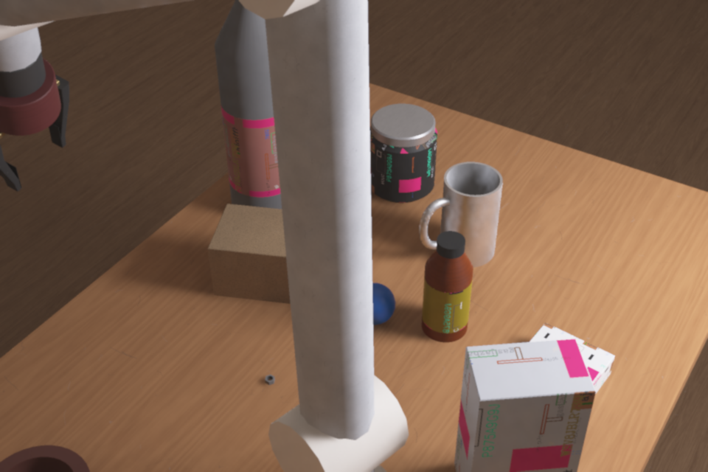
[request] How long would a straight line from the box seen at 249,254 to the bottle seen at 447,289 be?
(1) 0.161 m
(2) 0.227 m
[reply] 2
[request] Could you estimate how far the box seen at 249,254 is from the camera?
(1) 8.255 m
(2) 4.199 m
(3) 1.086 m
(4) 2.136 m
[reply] 3
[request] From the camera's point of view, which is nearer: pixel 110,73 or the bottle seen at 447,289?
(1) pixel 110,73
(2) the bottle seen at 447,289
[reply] 2
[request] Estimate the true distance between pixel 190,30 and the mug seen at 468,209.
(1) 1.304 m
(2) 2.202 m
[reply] 2
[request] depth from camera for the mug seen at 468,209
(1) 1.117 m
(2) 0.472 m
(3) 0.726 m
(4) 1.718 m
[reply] 1
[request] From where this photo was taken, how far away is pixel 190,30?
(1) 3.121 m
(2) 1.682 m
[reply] 1
